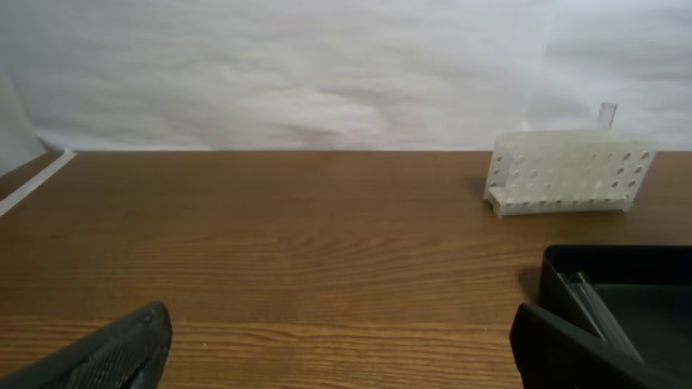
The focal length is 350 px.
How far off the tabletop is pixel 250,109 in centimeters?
8 cm.
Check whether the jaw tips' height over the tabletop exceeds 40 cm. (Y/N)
N.
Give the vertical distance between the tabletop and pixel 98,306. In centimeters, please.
0 cm.
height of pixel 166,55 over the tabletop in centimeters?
17 cm.
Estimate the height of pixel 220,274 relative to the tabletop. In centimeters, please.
0 cm.
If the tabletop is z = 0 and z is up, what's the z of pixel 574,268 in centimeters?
2 cm.
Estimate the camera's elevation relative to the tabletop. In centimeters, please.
25 cm.
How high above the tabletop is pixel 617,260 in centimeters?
3 cm.
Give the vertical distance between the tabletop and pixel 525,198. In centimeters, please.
2 cm.
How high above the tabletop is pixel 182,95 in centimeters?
10 cm.
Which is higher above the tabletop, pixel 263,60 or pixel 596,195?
Pixel 263,60.
